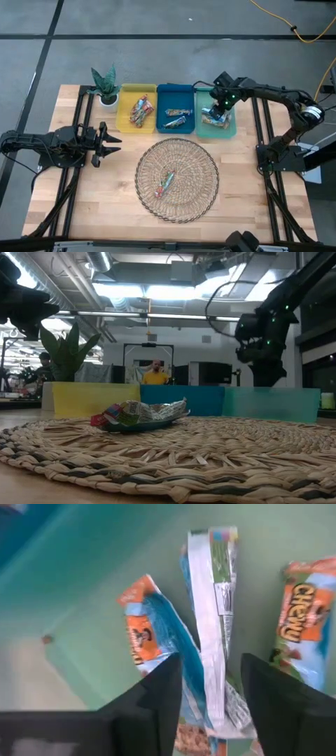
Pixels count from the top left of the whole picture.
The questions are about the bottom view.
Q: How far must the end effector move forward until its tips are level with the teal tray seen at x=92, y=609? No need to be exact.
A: 7 centimeters ahead.
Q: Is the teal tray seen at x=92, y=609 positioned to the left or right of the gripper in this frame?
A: Left, I think.
